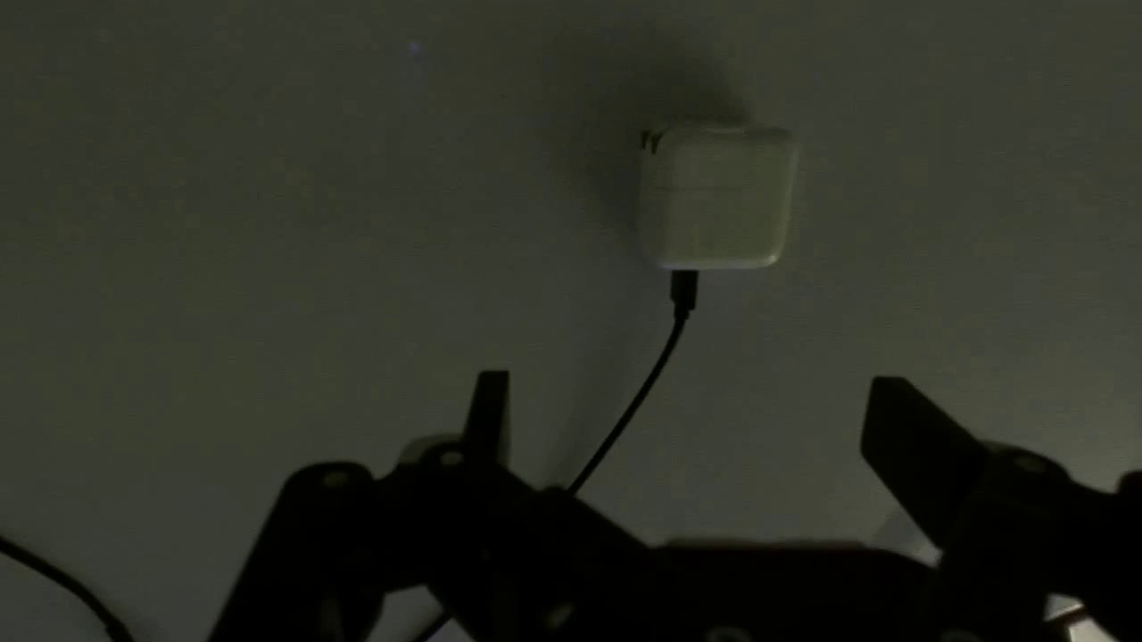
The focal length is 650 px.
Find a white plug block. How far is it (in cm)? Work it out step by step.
Pixel: (719, 168)
Opposite edges: (641, 194), (789, 201)
Size in pixels = √((789 − 641)² + (201 − 194)²) = 148 px
Real size ≈ 4.7 cm
Depth = focal length × real size ÷ size in pixels = 650 × 4.7 ÷ 148 = 20.6 cm
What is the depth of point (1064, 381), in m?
0.282
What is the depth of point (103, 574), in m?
0.258
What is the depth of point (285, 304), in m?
0.230
